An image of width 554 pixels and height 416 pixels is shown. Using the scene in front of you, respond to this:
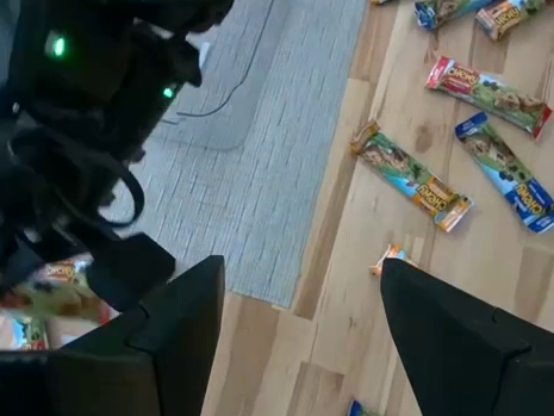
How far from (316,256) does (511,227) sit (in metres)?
0.206

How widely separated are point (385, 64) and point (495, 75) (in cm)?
12.5

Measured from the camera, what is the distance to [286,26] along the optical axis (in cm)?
49.5

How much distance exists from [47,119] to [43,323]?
31.3cm

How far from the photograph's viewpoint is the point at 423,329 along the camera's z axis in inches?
3.28

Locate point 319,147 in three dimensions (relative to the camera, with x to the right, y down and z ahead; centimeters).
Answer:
(4.9, -7.0, 44.7)

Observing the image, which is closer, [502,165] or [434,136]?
[502,165]

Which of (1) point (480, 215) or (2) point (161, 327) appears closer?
(2) point (161, 327)

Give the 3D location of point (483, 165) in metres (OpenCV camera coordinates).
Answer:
(0.221, -0.046, 0.412)

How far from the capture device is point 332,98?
461 mm

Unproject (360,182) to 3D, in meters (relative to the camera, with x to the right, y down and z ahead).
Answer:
(0.093, -0.028, 0.430)

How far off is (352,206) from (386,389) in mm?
187

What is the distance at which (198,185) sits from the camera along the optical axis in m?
0.450

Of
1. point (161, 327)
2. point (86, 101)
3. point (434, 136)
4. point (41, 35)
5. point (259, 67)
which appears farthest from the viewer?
point (259, 67)

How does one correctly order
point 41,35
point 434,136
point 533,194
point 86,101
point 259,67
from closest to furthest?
point 41,35 → point 86,101 → point 533,194 → point 434,136 → point 259,67

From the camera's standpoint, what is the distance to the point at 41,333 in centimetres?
41.1

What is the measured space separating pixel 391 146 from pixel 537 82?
190 millimetres

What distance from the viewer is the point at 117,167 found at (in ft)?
0.788

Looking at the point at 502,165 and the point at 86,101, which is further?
the point at 502,165

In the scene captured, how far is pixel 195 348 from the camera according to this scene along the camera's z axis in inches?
3.12

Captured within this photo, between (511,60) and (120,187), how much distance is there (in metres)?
0.485

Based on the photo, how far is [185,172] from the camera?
0.456 m

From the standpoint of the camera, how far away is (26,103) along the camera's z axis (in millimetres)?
178
